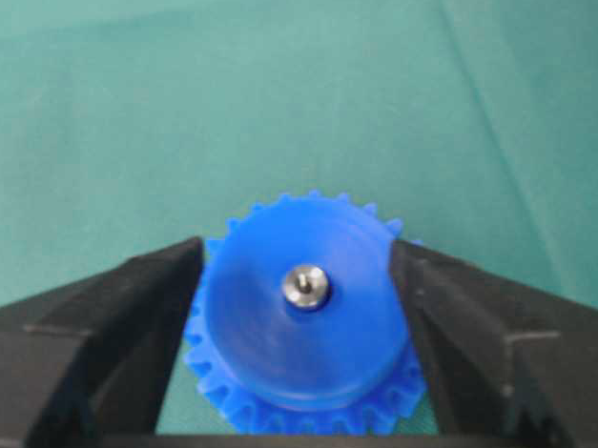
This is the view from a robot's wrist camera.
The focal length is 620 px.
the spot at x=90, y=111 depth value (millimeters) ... 261
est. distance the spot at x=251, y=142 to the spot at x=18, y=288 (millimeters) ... 103
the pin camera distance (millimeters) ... 162
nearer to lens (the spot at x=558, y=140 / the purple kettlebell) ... not in the image
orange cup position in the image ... can't see any orange cup
